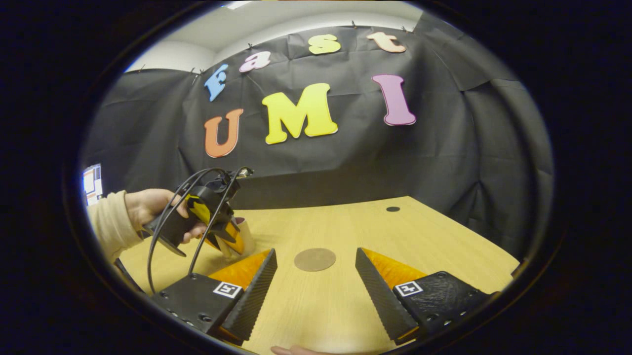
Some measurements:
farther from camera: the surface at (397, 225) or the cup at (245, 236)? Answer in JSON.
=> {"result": "surface at (397, 225)"}
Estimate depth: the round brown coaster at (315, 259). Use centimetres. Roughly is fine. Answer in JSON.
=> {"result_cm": 30}
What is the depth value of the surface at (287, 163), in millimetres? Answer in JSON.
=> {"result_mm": 698}
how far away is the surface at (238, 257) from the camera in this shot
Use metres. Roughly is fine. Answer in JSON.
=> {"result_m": 0.30}
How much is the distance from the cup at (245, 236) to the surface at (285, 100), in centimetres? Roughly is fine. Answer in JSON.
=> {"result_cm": 69}
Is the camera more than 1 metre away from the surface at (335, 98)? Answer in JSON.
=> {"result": false}
